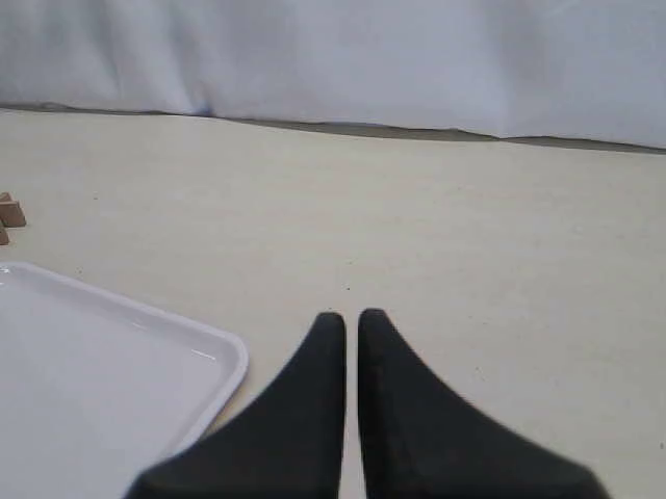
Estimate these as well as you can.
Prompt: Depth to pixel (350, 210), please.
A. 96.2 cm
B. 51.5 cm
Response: B.

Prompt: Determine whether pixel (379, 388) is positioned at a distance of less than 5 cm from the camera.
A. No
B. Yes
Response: A.

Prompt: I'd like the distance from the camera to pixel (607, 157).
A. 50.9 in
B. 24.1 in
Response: B.

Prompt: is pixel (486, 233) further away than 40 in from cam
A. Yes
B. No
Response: B.

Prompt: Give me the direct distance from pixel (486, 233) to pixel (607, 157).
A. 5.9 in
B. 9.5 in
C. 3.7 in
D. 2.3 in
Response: B.

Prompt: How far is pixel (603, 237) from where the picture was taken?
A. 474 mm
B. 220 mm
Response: A.

